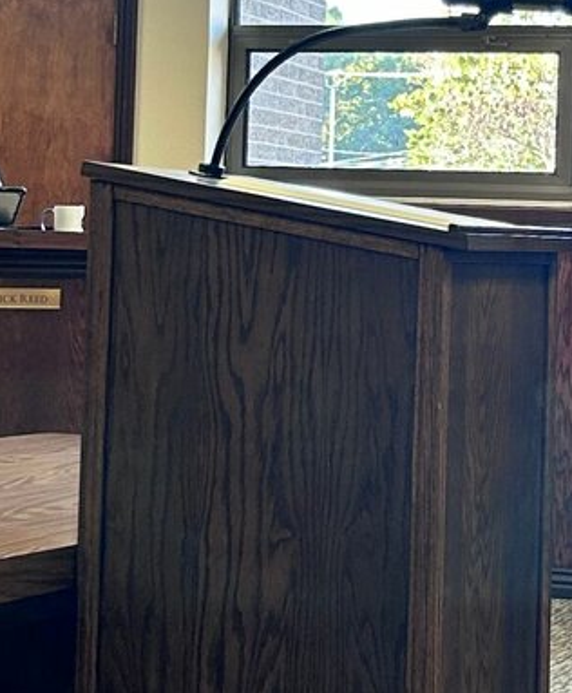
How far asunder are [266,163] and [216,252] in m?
5.52

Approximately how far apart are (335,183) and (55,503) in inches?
199

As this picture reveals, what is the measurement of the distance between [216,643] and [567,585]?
460 cm

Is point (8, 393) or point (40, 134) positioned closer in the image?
point (8, 393)

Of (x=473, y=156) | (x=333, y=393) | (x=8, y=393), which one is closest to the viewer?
(x=333, y=393)

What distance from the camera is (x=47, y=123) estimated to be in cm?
774

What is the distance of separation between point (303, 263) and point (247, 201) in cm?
9

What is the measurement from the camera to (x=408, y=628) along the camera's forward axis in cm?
202

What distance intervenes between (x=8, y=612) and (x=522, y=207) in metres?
4.74

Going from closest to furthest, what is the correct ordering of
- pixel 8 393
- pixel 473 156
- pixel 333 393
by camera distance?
pixel 333 393
pixel 8 393
pixel 473 156

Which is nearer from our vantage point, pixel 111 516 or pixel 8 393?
pixel 111 516

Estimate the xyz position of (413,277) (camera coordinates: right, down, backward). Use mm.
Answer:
(128, -69, -2022)

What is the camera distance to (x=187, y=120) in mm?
7575

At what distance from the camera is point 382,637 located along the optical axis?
2.03 m

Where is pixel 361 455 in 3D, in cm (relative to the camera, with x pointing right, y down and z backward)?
(8, 11, -204)

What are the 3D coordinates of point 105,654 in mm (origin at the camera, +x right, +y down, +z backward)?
(-192, 327, -2142)

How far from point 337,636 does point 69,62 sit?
5.89 m

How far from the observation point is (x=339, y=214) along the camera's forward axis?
203 cm

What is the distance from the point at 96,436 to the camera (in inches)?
84.6

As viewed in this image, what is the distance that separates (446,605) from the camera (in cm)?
207

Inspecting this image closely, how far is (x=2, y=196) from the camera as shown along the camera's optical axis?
5.37m

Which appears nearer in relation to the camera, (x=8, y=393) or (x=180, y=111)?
(x=8, y=393)

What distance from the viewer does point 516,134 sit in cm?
726
